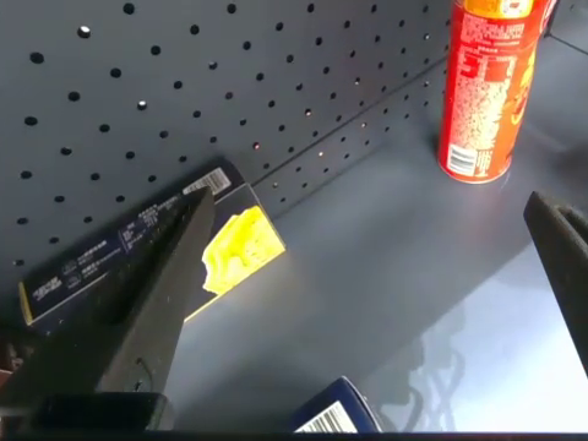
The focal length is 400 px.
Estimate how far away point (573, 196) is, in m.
0.350
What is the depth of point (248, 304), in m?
0.339
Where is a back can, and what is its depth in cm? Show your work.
Location: (485, 99)
Edges: (445, 84), (528, 93)
Apparent span = √((528 - 445)² + (93 - 84)²) = 83 px
True span ≈ 5.7 cm
Depth = focal length × true span / apparent span = 400 × 5.7 / 83 = 27.5 cm
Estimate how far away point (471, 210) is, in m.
0.355
